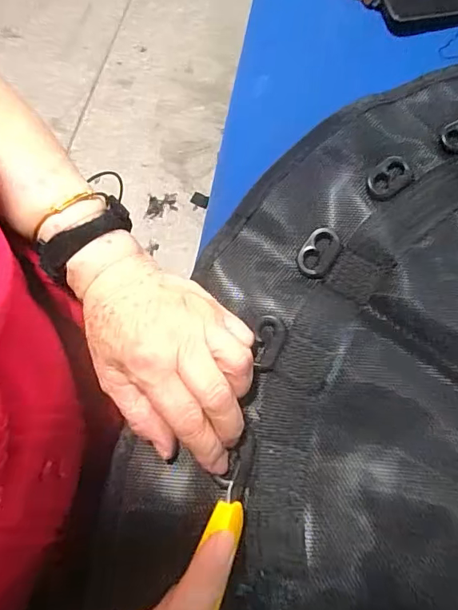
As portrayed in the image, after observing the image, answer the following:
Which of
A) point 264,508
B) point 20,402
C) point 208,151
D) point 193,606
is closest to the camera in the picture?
point 193,606

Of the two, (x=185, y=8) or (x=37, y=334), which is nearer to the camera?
(x=37, y=334)

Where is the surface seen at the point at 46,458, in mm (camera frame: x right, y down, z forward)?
(-111, 87, 303)

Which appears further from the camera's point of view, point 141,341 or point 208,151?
point 208,151

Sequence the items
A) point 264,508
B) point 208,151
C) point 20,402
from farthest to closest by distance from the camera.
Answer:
point 208,151 > point 264,508 > point 20,402

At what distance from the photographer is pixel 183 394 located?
292 millimetres

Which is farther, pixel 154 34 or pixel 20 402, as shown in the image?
pixel 154 34

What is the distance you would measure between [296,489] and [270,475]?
0.02 m

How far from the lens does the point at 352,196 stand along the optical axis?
13.18 inches

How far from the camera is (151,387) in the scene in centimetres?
29.1

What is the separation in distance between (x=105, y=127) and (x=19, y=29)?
51.4 cm

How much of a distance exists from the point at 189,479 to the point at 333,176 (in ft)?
0.79

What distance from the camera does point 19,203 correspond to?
0.32 metres

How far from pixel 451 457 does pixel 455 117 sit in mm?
266

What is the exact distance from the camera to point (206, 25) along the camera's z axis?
1244 mm

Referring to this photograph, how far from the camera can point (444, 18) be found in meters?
0.37

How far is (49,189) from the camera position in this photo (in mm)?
321

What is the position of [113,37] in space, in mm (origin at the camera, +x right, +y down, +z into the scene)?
(-364, -854, 1257)

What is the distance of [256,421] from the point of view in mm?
332

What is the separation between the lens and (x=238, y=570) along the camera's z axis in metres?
0.32

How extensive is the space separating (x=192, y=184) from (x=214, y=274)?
86.7 cm

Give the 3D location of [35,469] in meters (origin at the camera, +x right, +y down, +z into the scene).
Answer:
(-0.115, 0.091, 0.296)
